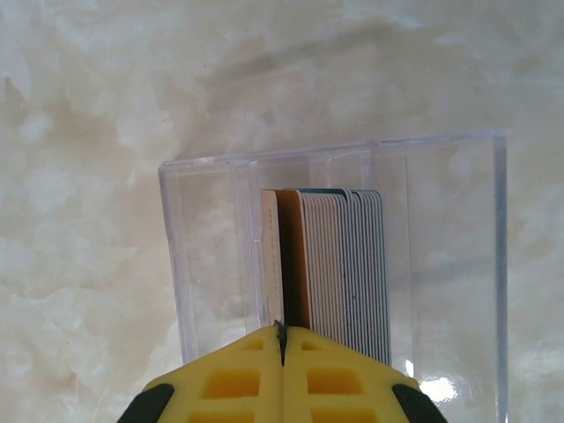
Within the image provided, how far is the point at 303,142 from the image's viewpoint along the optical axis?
0.506 feet

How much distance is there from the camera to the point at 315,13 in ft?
0.484

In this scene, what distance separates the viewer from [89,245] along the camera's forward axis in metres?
0.171

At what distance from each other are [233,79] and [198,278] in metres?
0.094

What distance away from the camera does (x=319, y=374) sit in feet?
0.232

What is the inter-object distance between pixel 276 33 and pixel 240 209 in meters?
0.079

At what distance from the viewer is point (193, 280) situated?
0.547ft

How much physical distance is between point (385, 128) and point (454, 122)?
0.095 feet

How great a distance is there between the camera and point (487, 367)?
0.157m

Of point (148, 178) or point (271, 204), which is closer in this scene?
point (271, 204)

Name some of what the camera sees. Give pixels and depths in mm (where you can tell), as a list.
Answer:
- credit cards (340, 263): 93 mm
- clear box (203, 263)

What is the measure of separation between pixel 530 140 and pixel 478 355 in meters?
0.097

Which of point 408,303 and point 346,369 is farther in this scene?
point 408,303

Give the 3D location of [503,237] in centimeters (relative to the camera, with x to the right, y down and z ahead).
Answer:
(9.7, 1.0, 15.0)

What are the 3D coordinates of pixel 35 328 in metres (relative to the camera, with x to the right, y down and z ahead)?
(-0.129, 0.059, 0.179)

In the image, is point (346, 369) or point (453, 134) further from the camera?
point (453, 134)

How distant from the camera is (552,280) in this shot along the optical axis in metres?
0.150

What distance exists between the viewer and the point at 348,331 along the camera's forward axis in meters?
0.094
